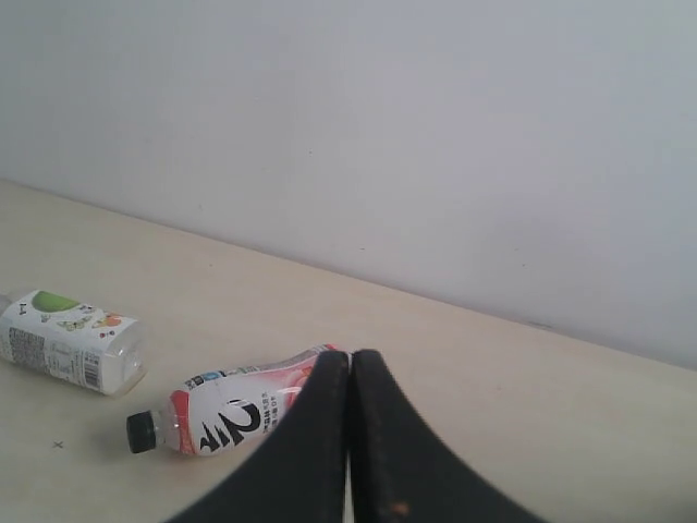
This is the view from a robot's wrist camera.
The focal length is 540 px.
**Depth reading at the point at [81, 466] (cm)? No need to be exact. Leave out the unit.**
45

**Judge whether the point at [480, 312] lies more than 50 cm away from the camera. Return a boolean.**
True

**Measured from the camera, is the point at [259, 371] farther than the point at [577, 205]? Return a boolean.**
False

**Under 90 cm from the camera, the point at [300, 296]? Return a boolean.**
True

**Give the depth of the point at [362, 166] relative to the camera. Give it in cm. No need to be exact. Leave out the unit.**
69

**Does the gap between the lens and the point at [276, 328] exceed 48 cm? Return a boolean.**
True

